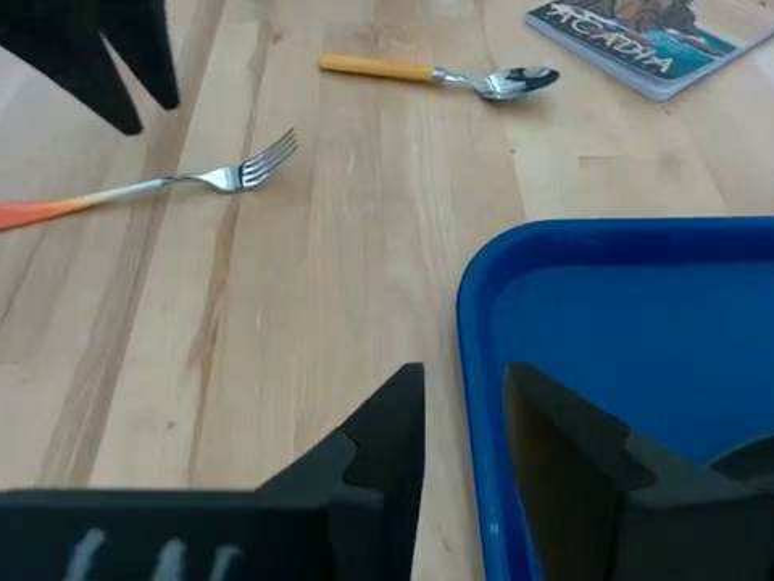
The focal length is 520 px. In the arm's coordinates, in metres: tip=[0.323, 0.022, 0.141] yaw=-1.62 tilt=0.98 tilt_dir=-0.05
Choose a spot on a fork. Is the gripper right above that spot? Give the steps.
Fork: at (233, 178)
Spot straight below the gripper: (433, 532)
Error right in the image ≈ -0.130 m
Error up in the image ≈ 0.215 m
Image right, in the arm's axes = (cos(yaw), sin(yaw)) = (cos(-1.62), sin(-1.62)) = (-0.049, -0.999)
Image up, in the arm's axes = (-sin(yaw), cos(yaw)) = (0.999, -0.049)
Move = error right × image right + error up × image up = -0.130 × (-0.049, -0.999) + 0.215 × (0.999, -0.049) = (0.221, 0.119) m
New position = tip + move = (0.323, 0.022) + (0.221, 0.119) = (0.544, 0.141) m
Distance to move = √(0.221² + 0.119²) = 0.251 m
Lined up (within 0.02 m)? 0.251 ≥ 0.02, so no
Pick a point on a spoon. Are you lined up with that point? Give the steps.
Spoon: at (508, 83)
Spot straight below the gripper: (433, 532)
Error right in the image ≈ 0.064 m
Error up in the image ≈ 0.317 m
Image right, in the arm's axes = (cos(yaw), sin(yaw)) = (cos(-1.62), sin(-1.62)) = (-0.049, -0.999)
Image up, in the arm's axes = (-sin(yaw), cos(yaw)) = (0.999, -0.049)
Move = error right × image right + error up × image up = 0.064 × (-0.049, -0.999) + 0.317 × (0.999, -0.049) = (0.314, -0.079) m
New position = tip + move = (0.323, 0.022) + (0.314, -0.079) = (0.637, -0.057) m
Distance to move = √(0.314² + (-0.079)²) = 0.324 m
Lined up (within 0.02 m)? 0.324 ≥ 0.02, so no
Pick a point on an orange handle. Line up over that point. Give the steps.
Orange handle: at (374, 66)
Spot straight below the gripper: (433, 532)
Error right in the image ≈ -0.041 m
Error up in the image ≈ 0.338 m
Image right, in the arm's axes = (cos(yaw), sin(yaw)) = (cos(-1.62), sin(-1.62)) = (-0.049, -0.999)
Image up, in the arm's axes = (-sin(yaw), cos(yaw)) = (0.999, -0.049)
Move = error right × image right + error up × image up = -0.041 × (-0.049, -0.999) + 0.338 × (0.999, -0.049) = (0.340, 0.024) m
New position = tip + move = (0.323, 0.022) + (0.340, 0.024) = (0.663, 0.046) m
Distance to move = √(0.340² + 0.024²) = 0.341 m
Lined up before moving (within 0.02 m)? 0.341 ≥ 0.02, so no
